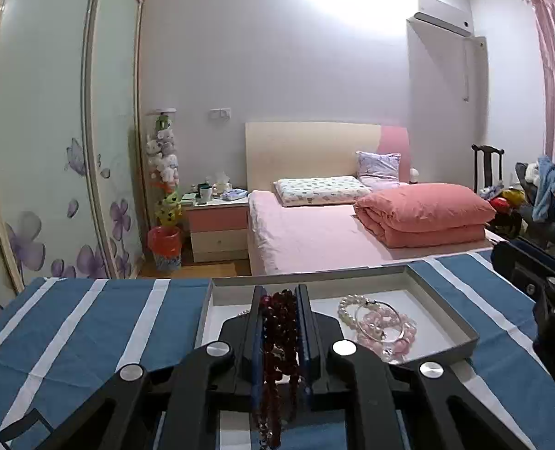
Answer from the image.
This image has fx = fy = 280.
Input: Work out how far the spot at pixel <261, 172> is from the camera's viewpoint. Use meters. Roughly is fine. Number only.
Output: 2.2
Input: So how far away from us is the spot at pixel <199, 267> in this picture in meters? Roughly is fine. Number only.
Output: 2.0
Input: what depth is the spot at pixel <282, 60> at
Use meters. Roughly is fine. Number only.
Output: 2.0
